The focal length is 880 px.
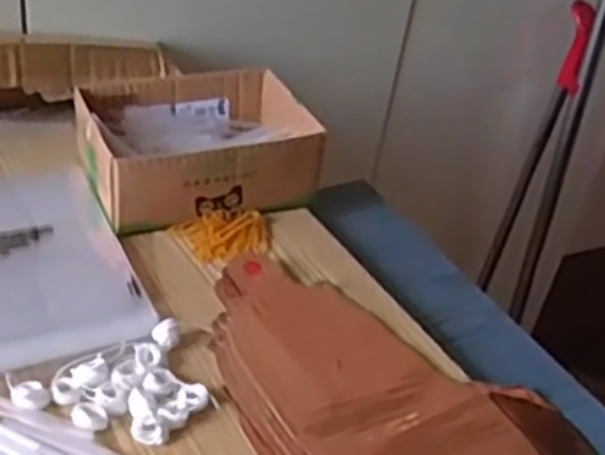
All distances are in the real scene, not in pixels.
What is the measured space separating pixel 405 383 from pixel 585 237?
5.666 ft

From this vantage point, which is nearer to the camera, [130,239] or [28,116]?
[130,239]

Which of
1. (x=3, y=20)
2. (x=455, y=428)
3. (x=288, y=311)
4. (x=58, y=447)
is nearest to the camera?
(x=58, y=447)

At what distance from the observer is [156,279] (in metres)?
0.665

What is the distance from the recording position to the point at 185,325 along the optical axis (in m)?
0.622

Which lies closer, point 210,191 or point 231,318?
point 231,318

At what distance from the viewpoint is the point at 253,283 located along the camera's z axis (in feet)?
2.171

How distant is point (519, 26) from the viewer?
140.2cm

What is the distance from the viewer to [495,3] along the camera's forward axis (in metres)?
1.390

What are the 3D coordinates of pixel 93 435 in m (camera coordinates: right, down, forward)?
(-0.128, 0.128, 0.531)

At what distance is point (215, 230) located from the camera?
720 millimetres

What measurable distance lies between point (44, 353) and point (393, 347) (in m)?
0.248

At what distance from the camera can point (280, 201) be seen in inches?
29.50

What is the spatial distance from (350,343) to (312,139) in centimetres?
18.0

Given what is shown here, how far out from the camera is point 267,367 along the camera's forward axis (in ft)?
1.981

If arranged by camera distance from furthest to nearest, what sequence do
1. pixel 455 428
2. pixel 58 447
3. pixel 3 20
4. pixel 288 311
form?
pixel 3 20 > pixel 288 311 > pixel 455 428 > pixel 58 447

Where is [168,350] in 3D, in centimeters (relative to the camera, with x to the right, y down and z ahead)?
(-9.2, 8.4, 59.9)

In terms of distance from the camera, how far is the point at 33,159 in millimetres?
767

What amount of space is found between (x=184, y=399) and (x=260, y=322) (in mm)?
92

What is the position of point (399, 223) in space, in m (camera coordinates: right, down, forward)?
(0.082, -0.003, 0.770)

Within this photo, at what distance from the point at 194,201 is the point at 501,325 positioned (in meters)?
0.261

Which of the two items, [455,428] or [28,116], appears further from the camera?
[28,116]

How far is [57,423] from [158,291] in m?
0.148
